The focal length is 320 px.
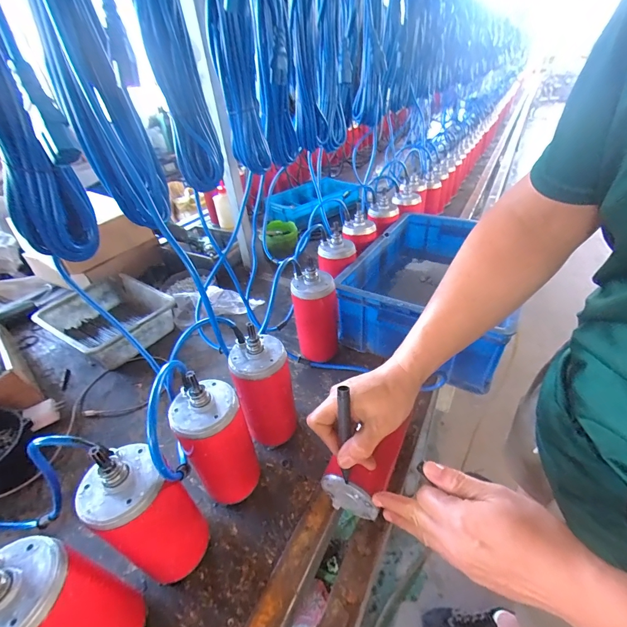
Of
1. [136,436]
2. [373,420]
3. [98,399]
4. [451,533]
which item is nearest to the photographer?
[451,533]

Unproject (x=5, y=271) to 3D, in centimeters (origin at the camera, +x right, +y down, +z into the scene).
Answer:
(-165.7, -22.4, 171.2)

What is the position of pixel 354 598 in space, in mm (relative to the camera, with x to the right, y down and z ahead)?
(44, 307, 343)

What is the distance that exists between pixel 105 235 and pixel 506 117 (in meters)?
2.593

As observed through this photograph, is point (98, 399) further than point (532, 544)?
Yes

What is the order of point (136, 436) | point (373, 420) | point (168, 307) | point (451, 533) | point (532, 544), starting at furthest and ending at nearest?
point (168, 307) → point (136, 436) → point (373, 420) → point (451, 533) → point (532, 544)

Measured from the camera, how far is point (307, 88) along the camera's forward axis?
62.8cm

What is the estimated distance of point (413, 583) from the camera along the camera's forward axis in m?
0.932

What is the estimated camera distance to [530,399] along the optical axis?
536mm

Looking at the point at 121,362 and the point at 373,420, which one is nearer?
the point at 373,420

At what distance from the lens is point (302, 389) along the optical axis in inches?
22.67

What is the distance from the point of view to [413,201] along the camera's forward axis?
82.0 centimetres

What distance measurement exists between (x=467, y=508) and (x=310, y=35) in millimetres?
759

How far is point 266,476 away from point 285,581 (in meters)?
0.125

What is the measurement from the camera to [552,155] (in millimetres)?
300

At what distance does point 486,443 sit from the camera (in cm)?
118.4

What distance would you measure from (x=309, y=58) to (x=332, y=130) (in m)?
0.145

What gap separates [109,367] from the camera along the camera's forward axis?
64.0cm

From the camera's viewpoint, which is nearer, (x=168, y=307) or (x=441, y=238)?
(x=168, y=307)

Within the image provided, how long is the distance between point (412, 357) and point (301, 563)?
0.274m

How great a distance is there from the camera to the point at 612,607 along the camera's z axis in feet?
0.708

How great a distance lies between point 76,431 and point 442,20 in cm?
150.5

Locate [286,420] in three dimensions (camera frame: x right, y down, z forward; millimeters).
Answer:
(-40, 158, 468)
